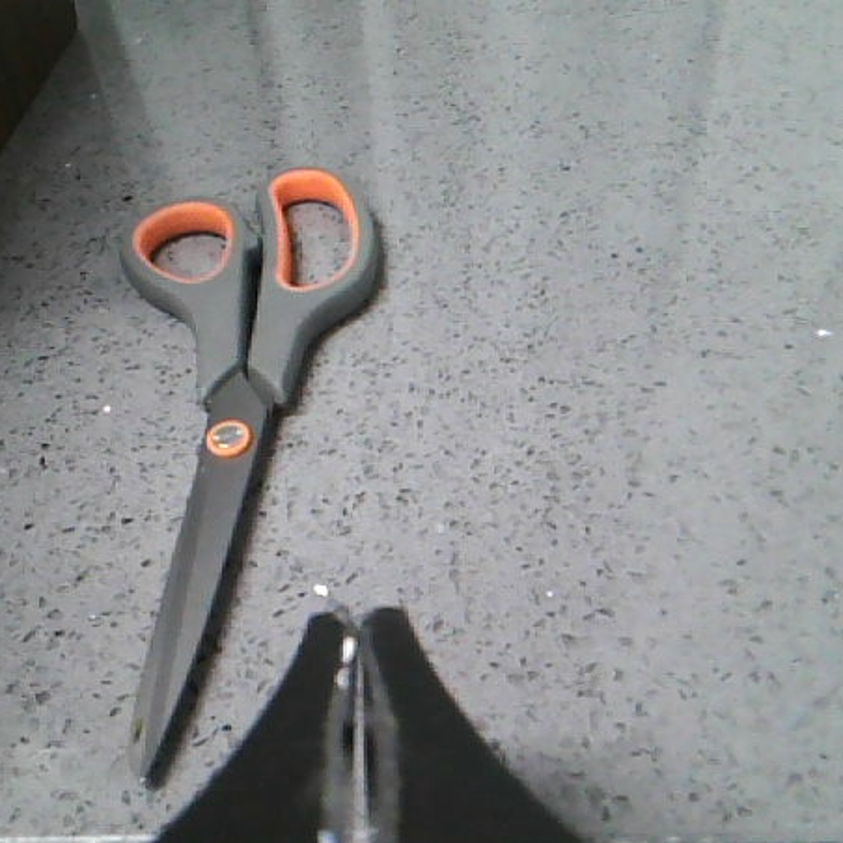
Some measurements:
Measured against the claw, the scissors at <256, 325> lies left.
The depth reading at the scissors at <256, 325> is 25 centimeters.
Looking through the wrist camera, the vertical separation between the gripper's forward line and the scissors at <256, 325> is 1 centimeter up.
